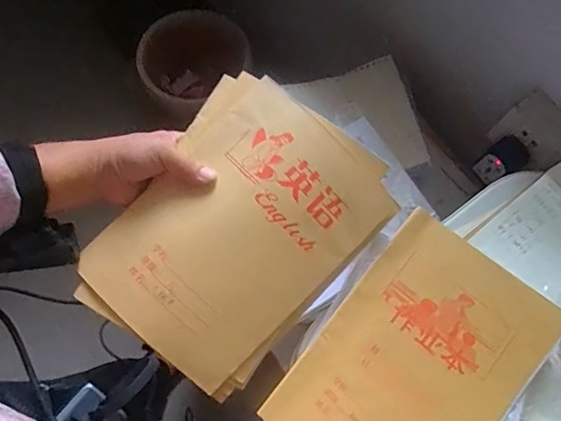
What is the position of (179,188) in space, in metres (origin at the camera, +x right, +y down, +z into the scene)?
(-0.093, -0.020, 0.438)

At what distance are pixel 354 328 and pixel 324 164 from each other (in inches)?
6.22

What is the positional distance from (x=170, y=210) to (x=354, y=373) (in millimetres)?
228

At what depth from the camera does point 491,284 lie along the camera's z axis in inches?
17.94

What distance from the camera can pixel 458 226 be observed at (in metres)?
0.52

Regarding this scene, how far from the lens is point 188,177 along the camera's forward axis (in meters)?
0.43

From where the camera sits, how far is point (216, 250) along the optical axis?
1.443 ft

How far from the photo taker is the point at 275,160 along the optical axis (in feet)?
1.45

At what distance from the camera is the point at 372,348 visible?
0.44m

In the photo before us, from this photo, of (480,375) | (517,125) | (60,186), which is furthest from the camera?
(517,125)

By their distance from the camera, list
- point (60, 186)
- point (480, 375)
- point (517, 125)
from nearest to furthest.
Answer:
point (60, 186)
point (480, 375)
point (517, 125)

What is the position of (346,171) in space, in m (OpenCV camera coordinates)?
(0.062, -0.037, 0.448)

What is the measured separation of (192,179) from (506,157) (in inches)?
16.53

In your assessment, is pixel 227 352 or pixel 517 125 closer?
pixel 227 352

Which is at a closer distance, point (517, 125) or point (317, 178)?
point (317, 178)

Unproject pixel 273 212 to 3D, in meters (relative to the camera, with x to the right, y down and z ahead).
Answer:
(-0.007, 0.002, 0.440)

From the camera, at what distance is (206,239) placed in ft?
1.44

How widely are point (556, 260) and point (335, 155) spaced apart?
266mm

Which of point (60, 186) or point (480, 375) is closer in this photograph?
point (60, 186)

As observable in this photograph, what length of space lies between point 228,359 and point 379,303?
0.503 ft

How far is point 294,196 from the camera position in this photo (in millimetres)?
442

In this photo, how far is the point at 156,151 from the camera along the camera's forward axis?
0.43 m

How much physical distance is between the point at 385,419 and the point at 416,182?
350 mm
